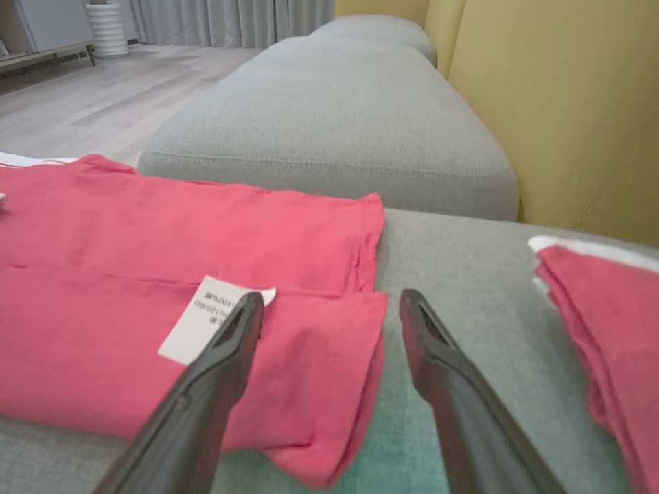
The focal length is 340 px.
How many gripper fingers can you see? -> There are two gripper fingers visible.
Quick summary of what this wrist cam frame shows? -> Two dark gripper fingers are over folded red fabric with a white tag on a grey sofa seat, with a yellow backrest behind and a pale floor in the background.
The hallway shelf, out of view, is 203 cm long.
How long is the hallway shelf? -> 203 cm
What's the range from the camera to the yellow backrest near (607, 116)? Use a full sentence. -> Looking through the camera, the yellow backrest near (607, 116) is about 36.0 cm away.
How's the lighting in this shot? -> Soft, even indoor light
